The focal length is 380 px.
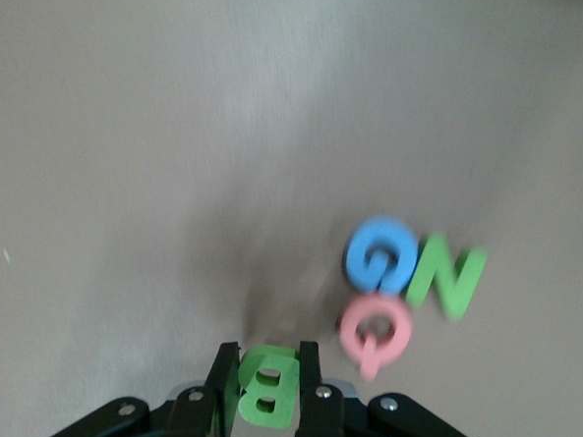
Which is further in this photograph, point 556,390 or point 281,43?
point 556,390

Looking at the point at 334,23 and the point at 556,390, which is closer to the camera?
the point at 334,23

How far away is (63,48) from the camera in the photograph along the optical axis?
0.159 m

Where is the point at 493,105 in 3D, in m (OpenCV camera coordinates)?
(0.091, -0.051, 0.170)

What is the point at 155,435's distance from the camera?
0.103 meters

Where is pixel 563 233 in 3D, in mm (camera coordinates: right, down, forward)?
(129, 7, 178)

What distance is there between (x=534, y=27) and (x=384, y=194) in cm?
9.9

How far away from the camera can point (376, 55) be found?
16.5 cm

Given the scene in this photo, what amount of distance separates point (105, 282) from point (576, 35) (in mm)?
237

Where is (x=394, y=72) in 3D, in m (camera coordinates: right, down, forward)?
(0.045, -0.064, 0.167)

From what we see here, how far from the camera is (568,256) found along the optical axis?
179mm

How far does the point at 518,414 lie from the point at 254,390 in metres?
0.138

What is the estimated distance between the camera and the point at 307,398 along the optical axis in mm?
114

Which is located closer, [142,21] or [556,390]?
[142,21]

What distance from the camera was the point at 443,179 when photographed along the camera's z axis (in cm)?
17.3

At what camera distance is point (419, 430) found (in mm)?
96

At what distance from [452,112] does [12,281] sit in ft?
0.688

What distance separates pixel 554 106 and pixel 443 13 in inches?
2.61

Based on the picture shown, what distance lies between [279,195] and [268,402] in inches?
3.43

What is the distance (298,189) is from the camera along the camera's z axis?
17.0 cm

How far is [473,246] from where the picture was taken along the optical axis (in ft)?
0.580
